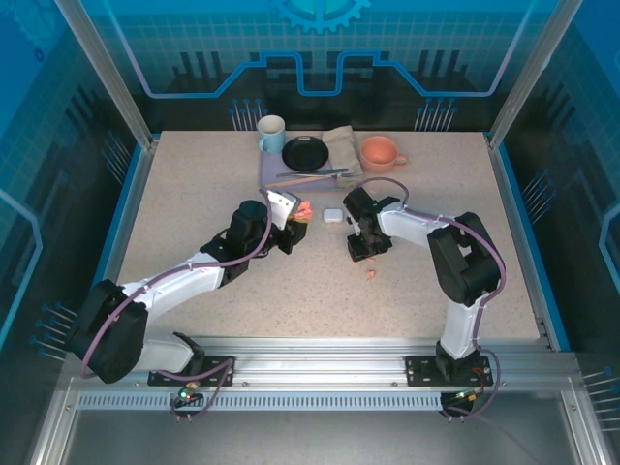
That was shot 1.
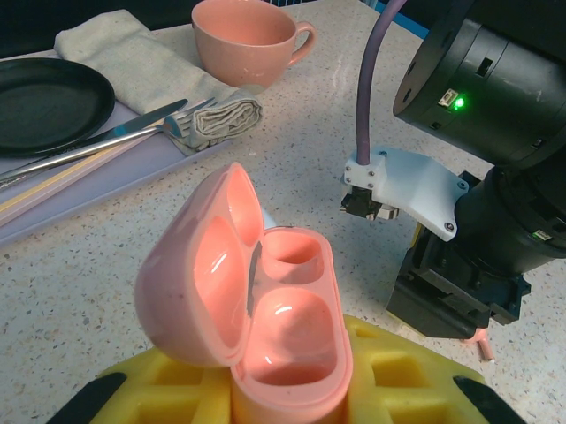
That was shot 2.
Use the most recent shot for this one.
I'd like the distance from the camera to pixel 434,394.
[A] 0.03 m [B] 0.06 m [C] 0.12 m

[B] 0.06 m

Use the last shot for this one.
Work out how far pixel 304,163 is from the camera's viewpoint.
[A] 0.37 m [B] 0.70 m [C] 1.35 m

[A] 0.37 m

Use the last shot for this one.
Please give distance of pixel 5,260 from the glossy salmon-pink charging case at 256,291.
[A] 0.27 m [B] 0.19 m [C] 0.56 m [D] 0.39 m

[A] 0.27 m

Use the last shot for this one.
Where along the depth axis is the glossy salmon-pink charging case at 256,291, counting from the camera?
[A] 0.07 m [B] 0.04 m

[A] 0.07 m

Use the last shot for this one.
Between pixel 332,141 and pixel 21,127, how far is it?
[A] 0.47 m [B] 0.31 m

[B] 0.31 m

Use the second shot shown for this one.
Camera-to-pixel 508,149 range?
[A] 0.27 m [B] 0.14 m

[B] 0.14 m

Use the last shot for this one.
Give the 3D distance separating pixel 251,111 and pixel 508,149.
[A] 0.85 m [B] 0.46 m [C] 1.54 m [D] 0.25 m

[D] 0.25 m

